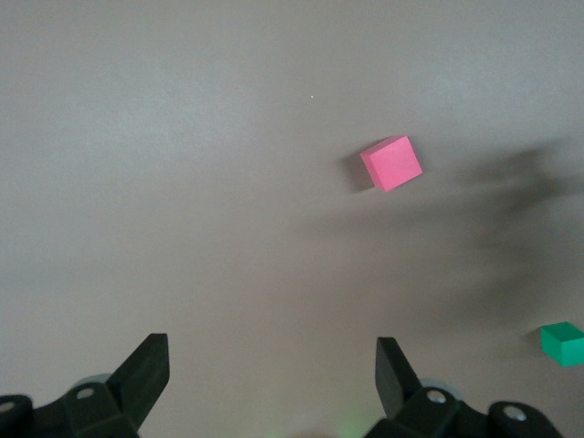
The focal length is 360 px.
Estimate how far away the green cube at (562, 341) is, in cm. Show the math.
Real span: about 7.6 cm
Opposite edges: (562, 322), (562, 366)
Span in pixels = 366 - 322 = 44 px
Depth = focal length * real span / span in pixels = 360 * 7.6 / 44 = 62.2 cm
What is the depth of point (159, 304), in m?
0.61
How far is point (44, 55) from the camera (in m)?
0.51
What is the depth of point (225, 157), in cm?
55.1
